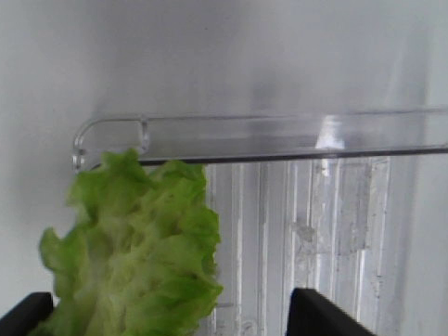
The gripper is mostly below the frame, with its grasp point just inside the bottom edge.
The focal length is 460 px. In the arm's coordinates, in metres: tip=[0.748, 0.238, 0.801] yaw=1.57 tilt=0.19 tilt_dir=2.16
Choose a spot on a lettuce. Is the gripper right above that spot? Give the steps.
Lettuce: pixel (144, 310)
Where the gripper would land: (147, 258)
Offset right in the image ~ 0.000 m
Offset up in the image ~ -0.024 m
Image right, in the arm's axes = (cos(yaw), sin(yaw)) = (cos(1.57), sin(1.57)) = (0.001, 1.000)
Image up, in the arm's axes = (-sin(yaw), cos(yaw)) = (-1.000, 0.001)
Move = offset right * image right + offset up * image up = 0.000 * (0.001, 1.000) + (-0.024) * (-1.000, 0.001) = (0.024, 0.000) m
New position = tip + move = (0.748, 0.238) + (0.024, 0.000) = (0.772, 0.238) m
Distance to move = sqrt(0.024**2 + 0.000**2) = 0.024 m
Lined up (within 0.02 m)? 0.024 >= 0.02, so no
